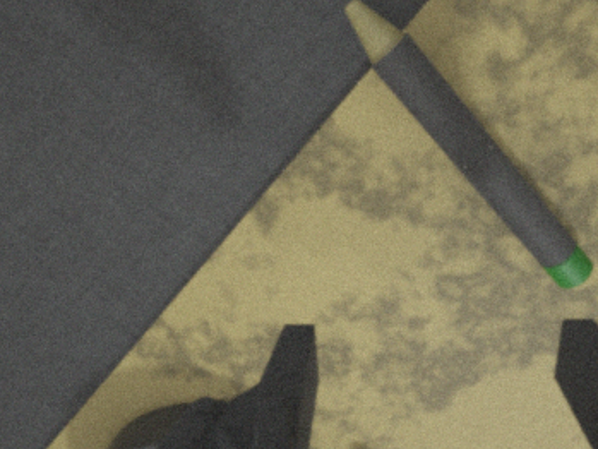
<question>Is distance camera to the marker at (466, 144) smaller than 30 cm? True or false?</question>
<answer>True</answer>
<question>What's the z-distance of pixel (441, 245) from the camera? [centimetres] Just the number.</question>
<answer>18.8</answer>
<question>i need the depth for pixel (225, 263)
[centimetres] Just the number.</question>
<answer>20.3</answer>
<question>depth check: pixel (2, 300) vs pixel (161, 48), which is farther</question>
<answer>pixel (2, 300)</answer>
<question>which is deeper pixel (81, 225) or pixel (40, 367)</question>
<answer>pixel (40, 367)</answer>
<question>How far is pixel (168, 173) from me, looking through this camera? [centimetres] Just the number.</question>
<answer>19.4</answer>
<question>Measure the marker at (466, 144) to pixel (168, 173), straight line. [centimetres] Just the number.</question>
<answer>11.2</answer>
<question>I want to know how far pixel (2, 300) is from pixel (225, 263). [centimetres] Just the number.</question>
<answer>10.1</answer>
